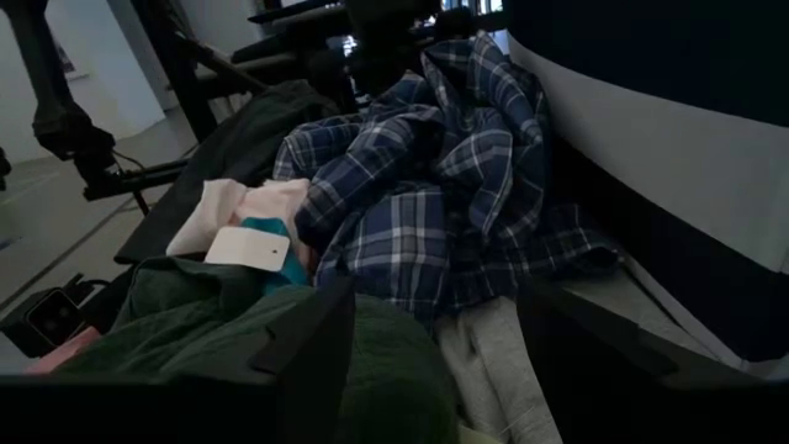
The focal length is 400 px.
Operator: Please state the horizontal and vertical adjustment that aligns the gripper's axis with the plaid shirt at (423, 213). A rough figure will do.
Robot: Right: 1 centimeter, down: 3 centimeters.
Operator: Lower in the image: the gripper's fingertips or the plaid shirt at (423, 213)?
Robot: In the image, the gripper's fingertips appear lower than the plaid shirt at (423, 213).
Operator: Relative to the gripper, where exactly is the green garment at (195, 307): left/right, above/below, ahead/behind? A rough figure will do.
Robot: Left: 12 centimeters, down: 6 centimeters, forward: 9 centimeters.
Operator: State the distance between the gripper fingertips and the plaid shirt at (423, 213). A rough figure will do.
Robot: 16 centimeters.
